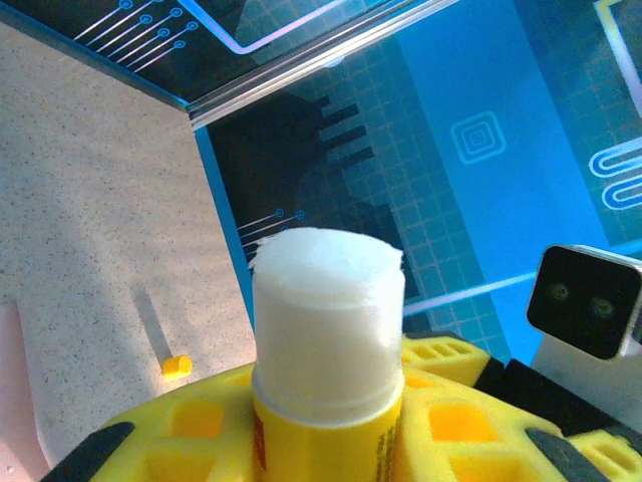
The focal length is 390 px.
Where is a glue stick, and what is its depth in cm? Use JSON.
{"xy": [328, 285], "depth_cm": 5.7}
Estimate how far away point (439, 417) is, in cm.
7.1
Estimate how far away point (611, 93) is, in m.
0.598
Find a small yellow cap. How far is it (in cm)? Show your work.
Position in the image: (177, 367)
Opposite edges: (163, 371), (192, 363)
Apparent span = √((192 − 163)² + (371 − 363)²) = 30 px
True span ≈ 3.5 cm
Depth = focal length × true span ÷ apparent span = 390 × 3.5 ÷ 30 = 45.5 cm
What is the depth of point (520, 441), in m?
0.060
